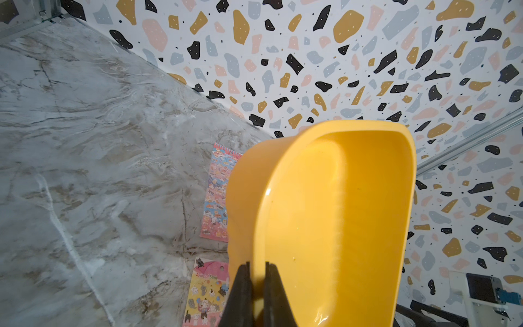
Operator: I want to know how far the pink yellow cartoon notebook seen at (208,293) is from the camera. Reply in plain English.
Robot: The camera sees the pink yellow cartoon notebook seen at (208,293) at a depth of 26.9 cm.
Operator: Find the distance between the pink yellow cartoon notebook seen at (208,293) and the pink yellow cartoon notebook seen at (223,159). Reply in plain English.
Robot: The segment joining the pink yellow cartoon notebook seen at (208,293) and the pink yellow cartoon notebook seen at (223,159) has a length of 24.6 cm.
